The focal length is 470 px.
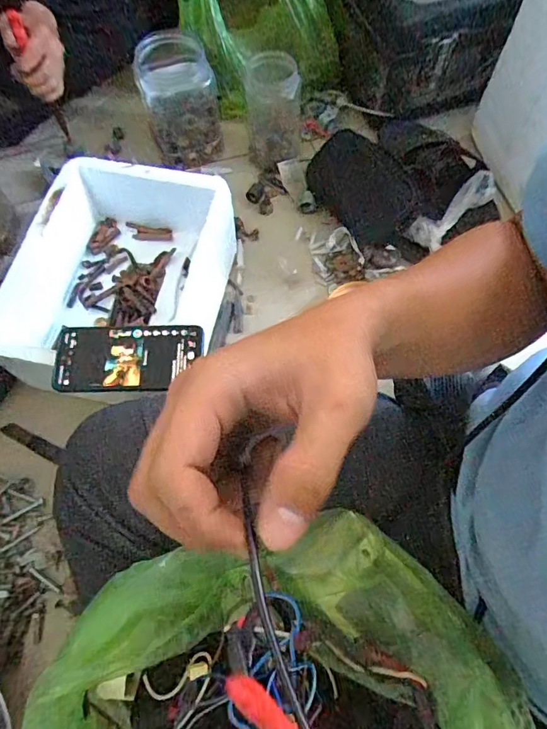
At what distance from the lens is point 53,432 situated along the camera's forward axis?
2.035ft

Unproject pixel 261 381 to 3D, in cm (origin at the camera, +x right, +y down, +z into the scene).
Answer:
(-0.5, 0.7, 19.8)

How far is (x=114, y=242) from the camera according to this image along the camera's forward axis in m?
0.703

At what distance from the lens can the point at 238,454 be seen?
23.2 centimetres

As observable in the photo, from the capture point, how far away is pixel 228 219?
0.672 m

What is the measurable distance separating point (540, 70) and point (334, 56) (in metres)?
0.398

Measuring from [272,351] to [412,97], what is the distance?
752mm

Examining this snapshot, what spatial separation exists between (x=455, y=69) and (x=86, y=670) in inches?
36.74

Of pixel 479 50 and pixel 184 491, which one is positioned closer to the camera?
pixel 184 491

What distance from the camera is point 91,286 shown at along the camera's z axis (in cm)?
69.0

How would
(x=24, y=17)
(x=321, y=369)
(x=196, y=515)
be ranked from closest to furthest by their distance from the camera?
(x=196, y=515), (x=321, y=369), (x=24, y=17)

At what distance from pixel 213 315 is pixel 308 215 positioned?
0.226m

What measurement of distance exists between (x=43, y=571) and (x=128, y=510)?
0.225 metres

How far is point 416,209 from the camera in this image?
0.755 m

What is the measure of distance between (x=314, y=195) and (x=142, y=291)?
31.9 cm

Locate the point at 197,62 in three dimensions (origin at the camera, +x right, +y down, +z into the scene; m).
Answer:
(-0.110, -0.438, 0.686)

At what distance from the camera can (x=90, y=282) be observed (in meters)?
0.694

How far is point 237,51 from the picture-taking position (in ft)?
2.610

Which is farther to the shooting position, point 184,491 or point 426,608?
point 426,608

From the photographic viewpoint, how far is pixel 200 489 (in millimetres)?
180

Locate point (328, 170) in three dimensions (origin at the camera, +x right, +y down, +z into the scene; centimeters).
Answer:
(8.8, -31.5, 76.6)

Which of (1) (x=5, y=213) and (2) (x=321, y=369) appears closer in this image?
(2) (x=321, y=369)

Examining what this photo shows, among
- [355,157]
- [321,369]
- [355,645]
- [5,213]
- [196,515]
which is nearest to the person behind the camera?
[196,515]
